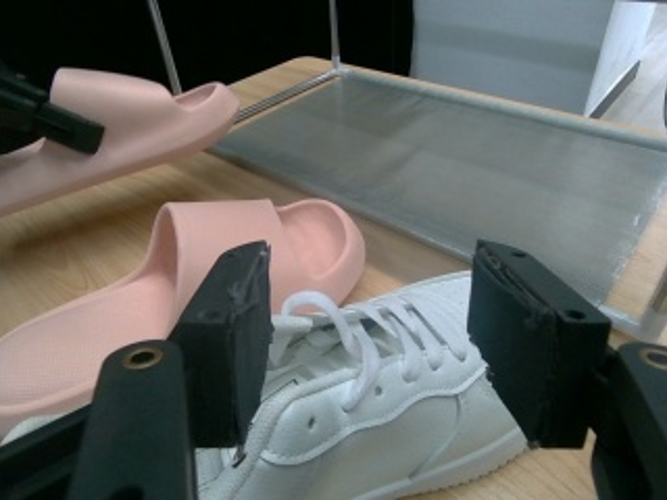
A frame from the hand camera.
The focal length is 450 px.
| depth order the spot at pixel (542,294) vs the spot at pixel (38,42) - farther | the spot at pixel (38,42) |
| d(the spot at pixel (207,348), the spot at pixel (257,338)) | 1.6 cm |
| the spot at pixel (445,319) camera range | 21.1 cm |
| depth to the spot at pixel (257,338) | 8.7 cm |
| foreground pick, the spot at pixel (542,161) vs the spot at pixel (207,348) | the spot at pixel (207,348) |
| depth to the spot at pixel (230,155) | 49.1 cm |
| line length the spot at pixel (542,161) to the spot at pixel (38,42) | 107.1 cm |
